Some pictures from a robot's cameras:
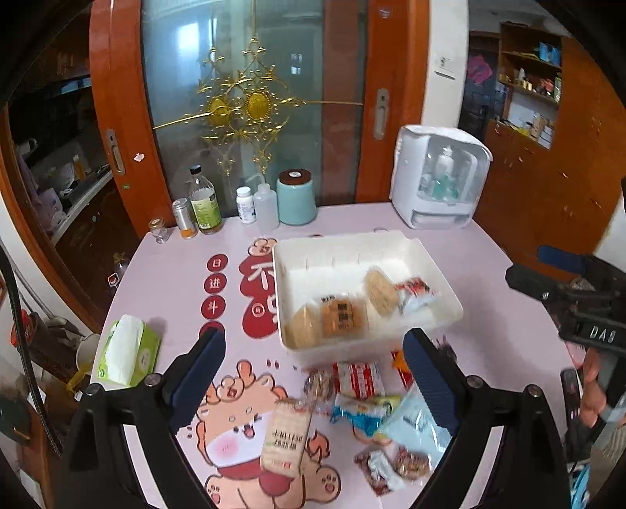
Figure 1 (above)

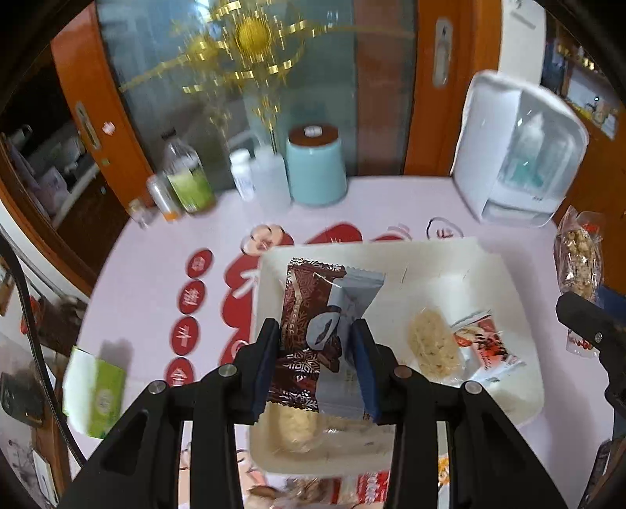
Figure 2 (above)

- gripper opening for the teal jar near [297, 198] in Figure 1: 10cm
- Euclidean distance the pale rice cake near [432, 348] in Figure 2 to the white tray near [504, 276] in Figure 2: 14cm
